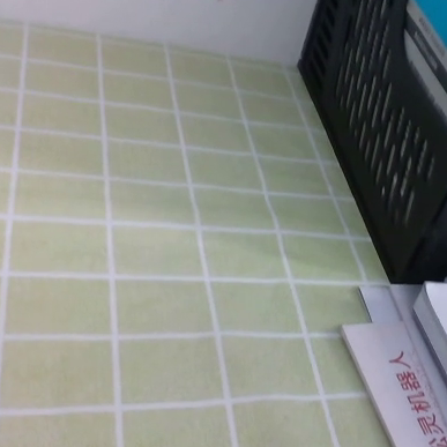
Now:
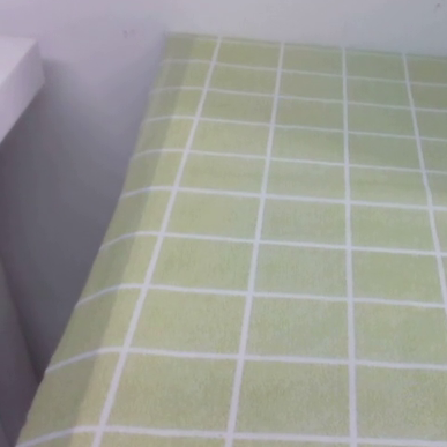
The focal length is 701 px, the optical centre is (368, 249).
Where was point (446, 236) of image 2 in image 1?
[123, 255]
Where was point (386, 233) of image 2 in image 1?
[53, 255]
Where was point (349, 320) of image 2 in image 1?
out of view
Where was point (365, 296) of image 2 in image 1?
[19, 331]
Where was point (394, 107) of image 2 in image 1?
[80, 101]
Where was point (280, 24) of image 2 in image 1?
out of view
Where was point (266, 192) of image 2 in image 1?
out of view
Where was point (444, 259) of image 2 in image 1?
[117, 283]
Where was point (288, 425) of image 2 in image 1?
out of view
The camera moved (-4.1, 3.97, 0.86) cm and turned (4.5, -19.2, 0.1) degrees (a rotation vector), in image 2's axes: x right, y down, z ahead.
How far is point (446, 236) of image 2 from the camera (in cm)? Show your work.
Match in image 1: (123, 255)
Lens distortion: small
With the camera's turn undone = (123, 255) rotated by (-4.5, 19.2, -0.1) degrees = (367, 309)
Disparity in x = 367 − 446 = -79 px
Pixels from centre = 367 − 368 = -1 px
Depth = (focal length × move right − pixels from centre × move ahead) / disparity = (701 × (-4.1) − (-1) × 0.86) / (-79) = (-2874.1 − (-0.86)) / (-79) = -2873.24 / (-79) = 36.4 cm
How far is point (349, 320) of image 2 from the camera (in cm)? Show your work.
Match in image 1: out of view, so can't triangulate
Estimated depth ≈ 31.5 cm
